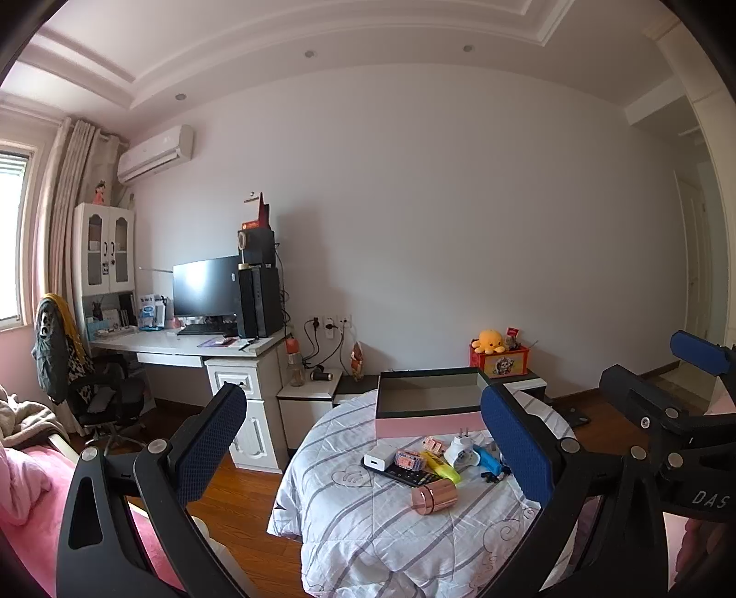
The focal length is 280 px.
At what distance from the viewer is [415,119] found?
1.551 m

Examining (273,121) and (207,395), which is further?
(207,395)

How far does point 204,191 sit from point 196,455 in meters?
2.138

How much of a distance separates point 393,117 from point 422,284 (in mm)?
1115

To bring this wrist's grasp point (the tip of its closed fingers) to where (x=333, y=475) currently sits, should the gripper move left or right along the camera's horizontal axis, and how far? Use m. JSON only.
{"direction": "left", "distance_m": 0.046}

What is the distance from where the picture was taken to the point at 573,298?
1.563 meters

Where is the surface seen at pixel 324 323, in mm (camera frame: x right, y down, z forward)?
(-222, 124, 1703)

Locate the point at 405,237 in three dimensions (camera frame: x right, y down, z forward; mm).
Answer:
(262, -385, 1626)

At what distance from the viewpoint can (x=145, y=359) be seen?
124.9cm

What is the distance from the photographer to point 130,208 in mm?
1781

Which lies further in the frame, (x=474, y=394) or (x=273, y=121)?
(x=273, y=121)

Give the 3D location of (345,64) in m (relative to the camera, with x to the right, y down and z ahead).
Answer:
(-0.109, -1.704, 1.493)

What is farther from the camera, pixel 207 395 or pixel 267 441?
pixel 207 395

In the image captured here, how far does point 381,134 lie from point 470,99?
0.728 metres

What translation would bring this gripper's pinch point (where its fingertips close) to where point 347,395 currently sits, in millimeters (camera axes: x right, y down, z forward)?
(-67, 449, 1288)

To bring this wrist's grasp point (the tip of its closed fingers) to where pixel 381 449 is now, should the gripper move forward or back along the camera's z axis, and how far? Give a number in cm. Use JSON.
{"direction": "forward", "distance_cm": 30.1}

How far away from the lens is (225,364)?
1203mm

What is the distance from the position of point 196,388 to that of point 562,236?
290.4 cm

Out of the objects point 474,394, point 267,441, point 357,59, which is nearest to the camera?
point 474,394

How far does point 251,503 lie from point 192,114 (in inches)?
108.71

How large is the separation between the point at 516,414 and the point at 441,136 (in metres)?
1.897

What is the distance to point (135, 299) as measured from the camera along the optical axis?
5.987 ft

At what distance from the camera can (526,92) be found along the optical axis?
1435 millimetres

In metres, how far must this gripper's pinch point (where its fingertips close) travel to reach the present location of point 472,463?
0.409

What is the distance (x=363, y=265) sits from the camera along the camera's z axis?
5.439 ft

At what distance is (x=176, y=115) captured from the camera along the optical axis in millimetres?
1674

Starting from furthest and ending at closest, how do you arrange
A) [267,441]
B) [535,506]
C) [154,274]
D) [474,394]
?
[154,274]
[267,441]
[474,394]
[535,506]
